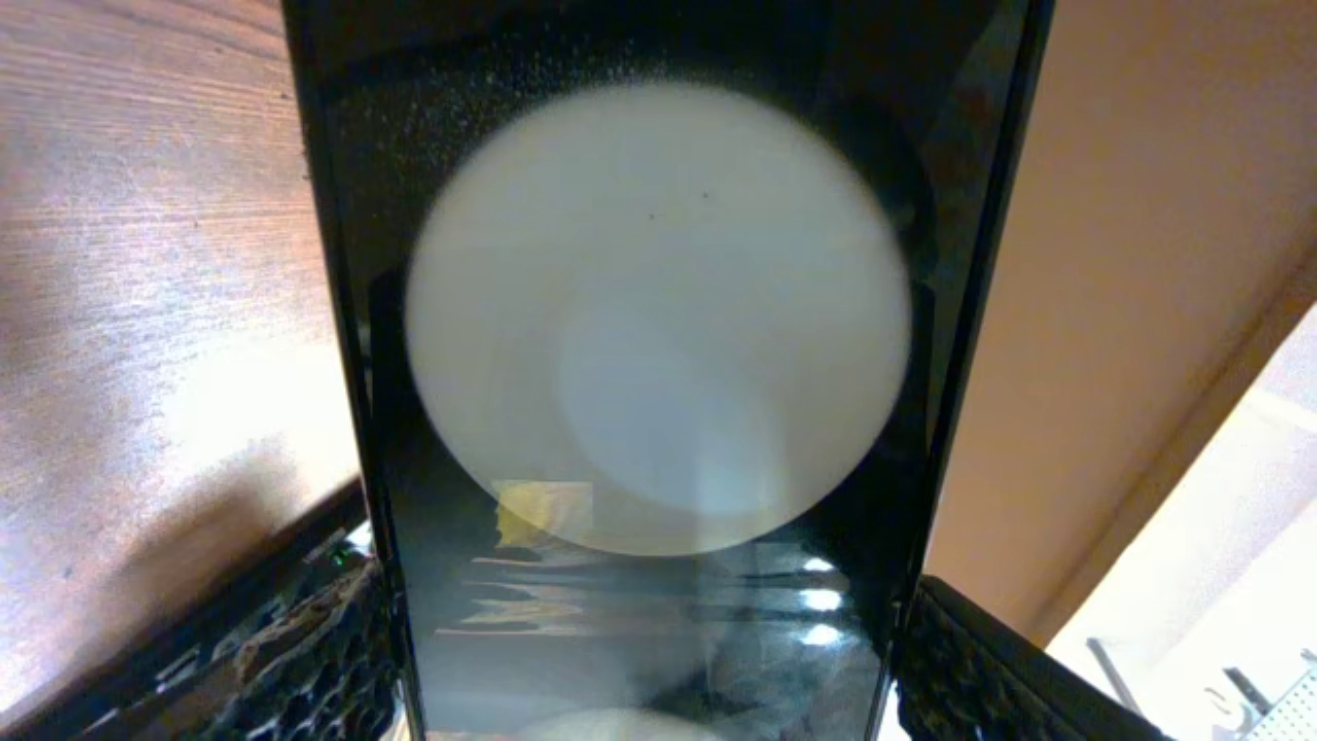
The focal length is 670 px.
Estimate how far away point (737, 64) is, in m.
0.067
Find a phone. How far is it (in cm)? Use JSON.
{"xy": [661, 194], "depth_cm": 7.2}
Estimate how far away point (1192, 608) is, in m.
2.715
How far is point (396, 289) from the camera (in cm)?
7.5
